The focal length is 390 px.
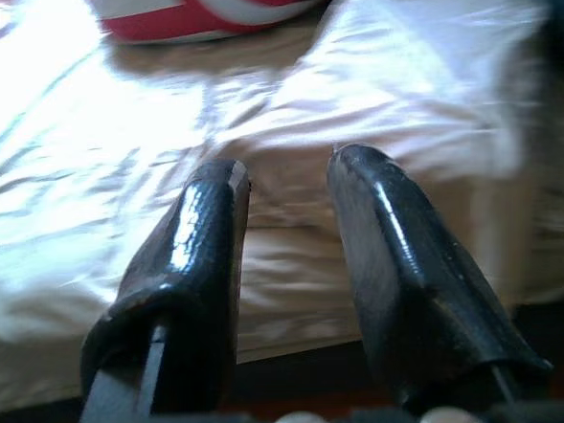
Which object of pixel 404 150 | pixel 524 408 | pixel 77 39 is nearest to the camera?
pixel 524 408

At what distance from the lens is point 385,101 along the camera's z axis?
1.532 feet

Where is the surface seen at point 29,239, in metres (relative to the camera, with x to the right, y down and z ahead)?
(-0.368, 0.041, 0.561)

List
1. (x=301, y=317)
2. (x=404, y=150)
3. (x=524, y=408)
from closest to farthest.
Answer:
(x=524, y=408)
(x=404, y=150)
(x=301, y=317)

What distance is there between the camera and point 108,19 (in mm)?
868

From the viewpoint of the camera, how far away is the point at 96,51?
89.8cm

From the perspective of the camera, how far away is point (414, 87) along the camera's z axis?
18.65 inches

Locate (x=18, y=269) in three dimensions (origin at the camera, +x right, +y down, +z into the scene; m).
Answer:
(-0.363, 0.080, 0.532)

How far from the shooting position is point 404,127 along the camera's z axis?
430mm

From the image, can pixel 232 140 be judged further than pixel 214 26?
No

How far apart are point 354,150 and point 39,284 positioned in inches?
21.96

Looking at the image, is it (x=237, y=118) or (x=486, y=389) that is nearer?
(x=486, y=389)

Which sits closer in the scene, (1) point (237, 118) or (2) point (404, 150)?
(2) point (404, 150)

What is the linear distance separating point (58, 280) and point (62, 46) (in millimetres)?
674

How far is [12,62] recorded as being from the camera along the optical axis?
88.8 cm

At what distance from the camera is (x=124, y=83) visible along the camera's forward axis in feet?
2.62

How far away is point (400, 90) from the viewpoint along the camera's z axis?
47.6 cm

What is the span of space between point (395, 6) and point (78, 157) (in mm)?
598

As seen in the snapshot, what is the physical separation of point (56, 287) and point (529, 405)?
567 millimetres

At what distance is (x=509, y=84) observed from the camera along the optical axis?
44.2 centimetres

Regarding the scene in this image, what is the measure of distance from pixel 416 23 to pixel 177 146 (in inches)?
16.82

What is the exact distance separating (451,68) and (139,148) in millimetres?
495

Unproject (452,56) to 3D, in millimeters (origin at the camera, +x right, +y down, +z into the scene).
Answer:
(223, -203, 499)
